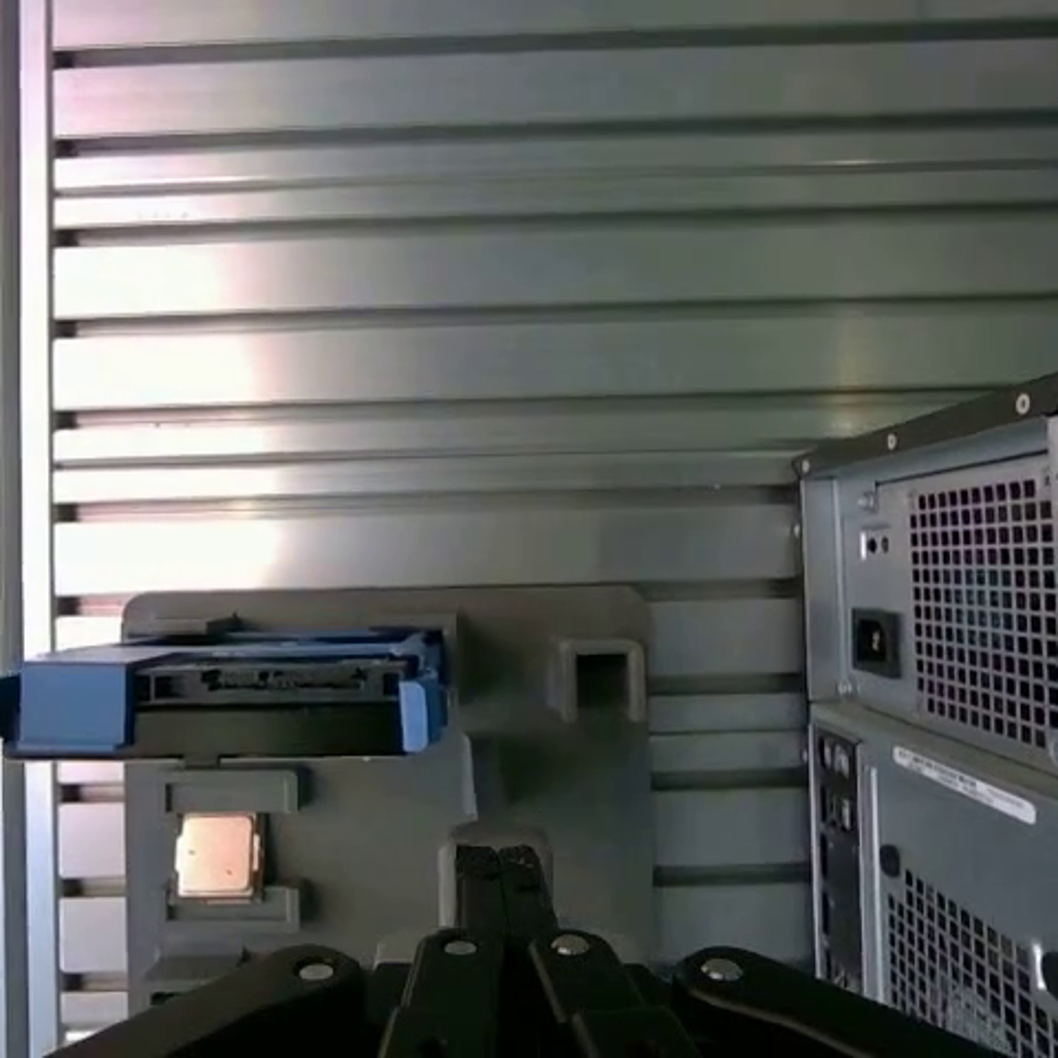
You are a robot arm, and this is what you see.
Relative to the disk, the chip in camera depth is farther.
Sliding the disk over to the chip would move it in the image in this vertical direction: down.
